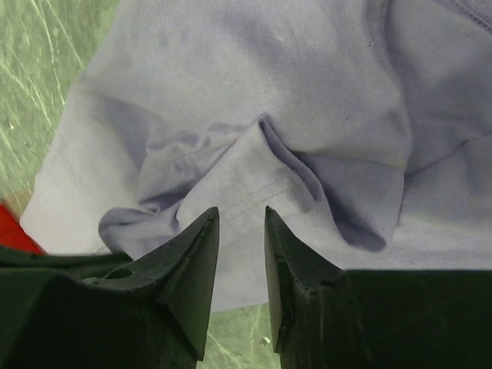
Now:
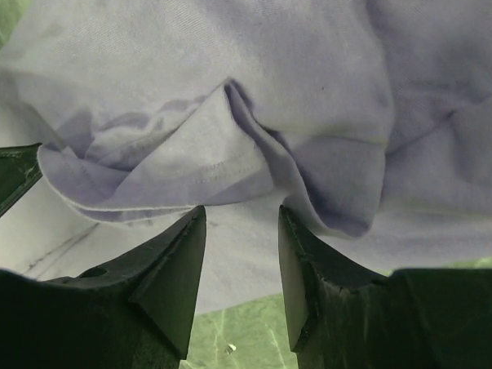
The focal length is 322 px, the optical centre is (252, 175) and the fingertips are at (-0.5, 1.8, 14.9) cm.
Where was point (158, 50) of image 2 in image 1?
[208, 81]
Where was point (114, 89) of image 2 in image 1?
[171, 111]
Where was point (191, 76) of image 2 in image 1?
[234, 103]
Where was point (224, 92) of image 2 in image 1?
[259, 128]
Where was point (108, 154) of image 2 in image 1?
[164, 166]
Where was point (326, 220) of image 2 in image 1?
[350, 234]
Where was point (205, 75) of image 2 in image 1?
[245, 103]
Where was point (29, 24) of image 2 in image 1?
[105, 56]
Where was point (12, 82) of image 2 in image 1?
[86, 101]
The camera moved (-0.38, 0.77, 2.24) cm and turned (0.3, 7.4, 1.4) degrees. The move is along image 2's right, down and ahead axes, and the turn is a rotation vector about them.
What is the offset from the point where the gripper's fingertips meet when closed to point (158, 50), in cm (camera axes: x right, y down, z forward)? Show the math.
Match in image 1: (208, 81)
Lens distortion: small
Corrected for the turn = (208, 81) rotated by (-0.3, -7.4, -1.4) degrees = (162, 82)
Disparity in y = 82 - 50 = 32 px
Pixels from centre = 82 - 175 = -93 px
Depth = (focal length · move down - pixels from centre · move ahead) / disparity = (322 · 0.77 - (-93) · 2.24) / 32 = (247.94 - (-208.32)) / 32 = 456.26 / 32 = 14.3 cm
Right of the camera = (x - centre x) · depth / focal length = (158 - 252) · 14.3 / 322 = -4.2 cm
Down from the camera = (y - centre y) · depth / focal length = (50 - 175) · 14.3 / 322 = -5.6 cm
Offset = (right, down, depth) - fingertips = (-4.2, -5.6, 14.3) - (-0.5, 1.8, 14.9) = (-3.7, -7.4, -0.6) cm
Is that point where the fingertips would close? no
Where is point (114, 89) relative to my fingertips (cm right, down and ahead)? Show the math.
Match in image 1: (171, 111)
Lens distortion: small
Corrected for the turn = (171, 111) rotated by (-0.3, -7.4, -1.4) degrees = (124, 113)
Disparity in y = 113 - 89 = 24 px
Pixels from centre = 113 - 175 = -62 px
Depth = (focal length · move down - pixels from centre · move ahead) / disparity = (322 · 0.77 - (-62) · 2.24) / 24 = (247.94 - (-138.88)) / 24 = 386.82 / 24 = 16.1 cm
Right of the camera = (x - centre x) · depth / focal length = (114 - 252) · 16.1 / 322 = -6.9 cm
Down from the camera = (y - centre y) · depth / focal length = (89 - 175) · 16.1 / 322 = -4.3 cm
Offset = (right, down, depth) - fingertips = (-6.9, -4.3, 16.1) - (-0.5, 1.8, 14.9) = (-6.4, -6.1, 1.2) cm
Is that point where the fingertips would close? no
